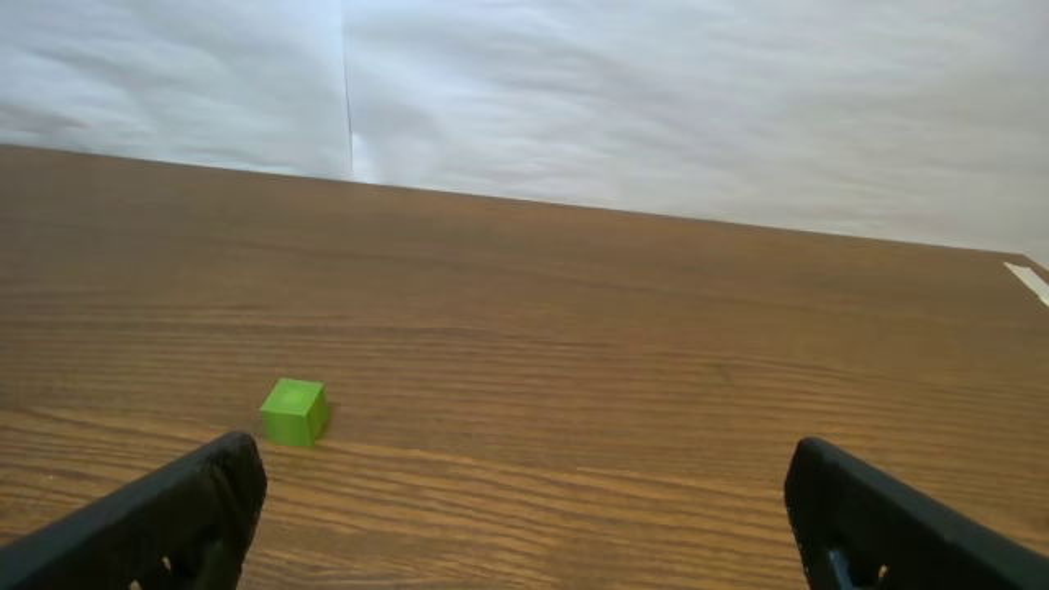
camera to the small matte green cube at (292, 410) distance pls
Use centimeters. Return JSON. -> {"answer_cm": 29}
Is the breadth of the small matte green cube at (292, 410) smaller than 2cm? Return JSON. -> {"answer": false}
